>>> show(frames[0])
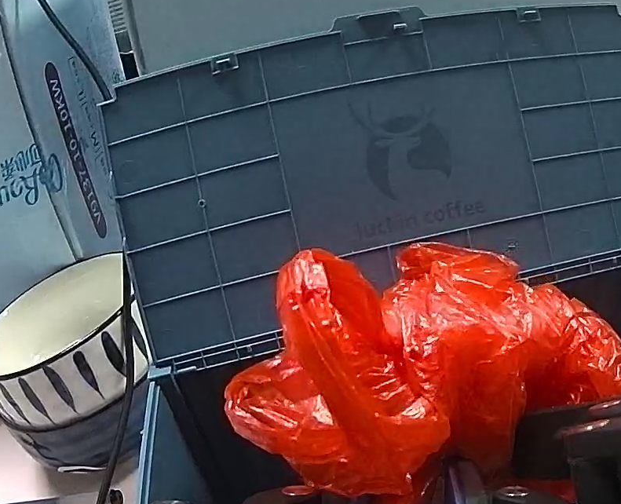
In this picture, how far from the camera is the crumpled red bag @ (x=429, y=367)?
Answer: Approximately 5.2 inches.
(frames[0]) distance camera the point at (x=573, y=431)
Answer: Roughly 3.4 inches from the viewpoint.
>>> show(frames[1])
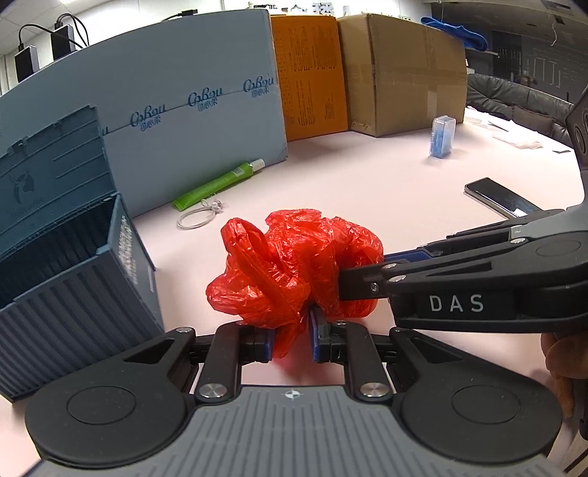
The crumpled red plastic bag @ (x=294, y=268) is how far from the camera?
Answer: Around 5.3 inches.
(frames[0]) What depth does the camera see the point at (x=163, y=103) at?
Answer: 7.9 inches or so.
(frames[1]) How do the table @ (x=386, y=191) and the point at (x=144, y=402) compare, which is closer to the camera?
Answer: It looks like the point at (x=144, y=402) is nearer.
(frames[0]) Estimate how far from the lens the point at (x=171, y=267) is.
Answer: I'd estimate 8.0 inches.
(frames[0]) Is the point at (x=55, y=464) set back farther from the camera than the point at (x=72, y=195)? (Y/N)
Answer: N
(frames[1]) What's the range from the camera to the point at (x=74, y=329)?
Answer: 5.6 inches or so.
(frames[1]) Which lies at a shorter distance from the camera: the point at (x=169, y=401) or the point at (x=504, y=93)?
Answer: The point at (x=169, y=401), it seems.
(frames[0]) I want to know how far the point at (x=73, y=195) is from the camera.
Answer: 13.5 inches, roughly.
